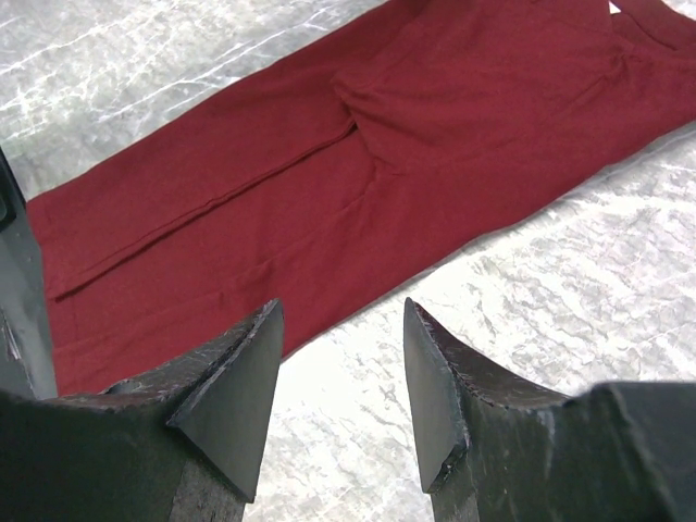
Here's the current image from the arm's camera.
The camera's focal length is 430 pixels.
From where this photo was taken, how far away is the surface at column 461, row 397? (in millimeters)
It's about 73 mm away.

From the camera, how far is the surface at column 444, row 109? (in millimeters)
365 mm or so.

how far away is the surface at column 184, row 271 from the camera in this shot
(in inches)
That's 15 in.

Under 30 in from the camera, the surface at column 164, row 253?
Yes

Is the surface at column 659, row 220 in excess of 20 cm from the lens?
Yes

